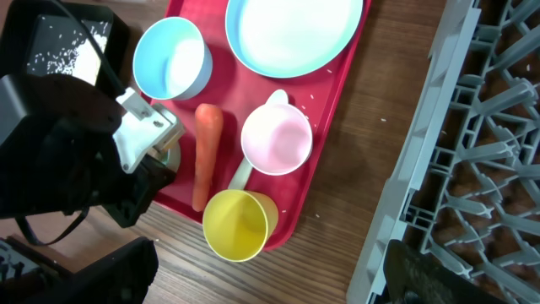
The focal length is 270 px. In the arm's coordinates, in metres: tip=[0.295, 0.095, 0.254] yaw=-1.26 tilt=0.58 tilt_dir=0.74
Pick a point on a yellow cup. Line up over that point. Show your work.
Yellow cup: at (240, 211)
Spot straight below the gripper: (323, 198)
Offset right in the picture ≈ -0.102 m
Offset up in the picture ≈ -0.017 m
Picture right, in the arm's axes = (cos(yaw), sin(yaw)) = (cos(-1.26), sin(-1.26)) = (0.306, -0.952)
Picture up, in the arm's axes = (-sin(yaw), cos(yaw)) = (0.952, 0.306)
Move = offset right × picture right + offset up × picture up = -0.102 × (0.306, -0.952) + (-0.017) × (0.952, 0.306) = (-0.047, 0.092) m
New position = tip + move = (0.295, 0.095) + (-0.047, 0.092) = (0.248, 0.187) m
Distance to move = √((-0.047)² + 0.092²) = 0.103 m
Lined up already (within 0.02 m)? 0.103 ≥ 0.02, so no
